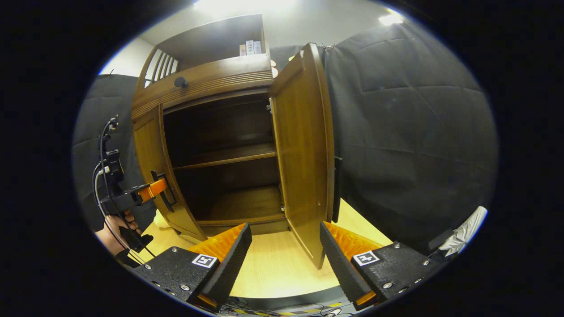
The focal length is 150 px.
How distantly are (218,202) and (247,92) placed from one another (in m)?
0.580

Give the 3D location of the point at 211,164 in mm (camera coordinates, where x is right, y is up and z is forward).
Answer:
(-212, -19, 397)

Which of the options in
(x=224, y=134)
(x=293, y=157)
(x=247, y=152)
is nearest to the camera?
(x=293, y=157)

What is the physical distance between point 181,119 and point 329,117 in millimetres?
738

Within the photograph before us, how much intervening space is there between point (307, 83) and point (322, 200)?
6.92 inches

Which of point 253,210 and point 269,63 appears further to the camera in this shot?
point 253,210

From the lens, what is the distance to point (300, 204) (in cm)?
30.1

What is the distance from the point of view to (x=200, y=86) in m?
0.326

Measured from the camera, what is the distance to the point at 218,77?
0.329 meters

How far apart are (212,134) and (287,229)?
608mm

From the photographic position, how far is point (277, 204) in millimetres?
586

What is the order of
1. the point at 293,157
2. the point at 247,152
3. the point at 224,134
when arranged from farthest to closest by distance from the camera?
the point at 224,134 → the point at 247,152 → the point at 293,157

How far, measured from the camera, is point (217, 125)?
0.636 metres

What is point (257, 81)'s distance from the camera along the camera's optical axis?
34.6cm

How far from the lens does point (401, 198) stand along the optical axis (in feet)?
1.642

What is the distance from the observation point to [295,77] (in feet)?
0.592

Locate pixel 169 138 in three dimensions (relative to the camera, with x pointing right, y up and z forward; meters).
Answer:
(-0.559, 0.115, 0.546)

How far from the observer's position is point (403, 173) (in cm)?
49.4

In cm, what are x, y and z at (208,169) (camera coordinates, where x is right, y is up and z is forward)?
(-40.6, -6.8, 71.4)

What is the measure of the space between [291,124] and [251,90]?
213mm

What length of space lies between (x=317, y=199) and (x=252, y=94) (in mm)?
349

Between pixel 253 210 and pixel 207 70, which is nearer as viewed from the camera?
pixel 207 70

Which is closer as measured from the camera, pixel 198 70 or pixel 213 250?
pixel 213 250
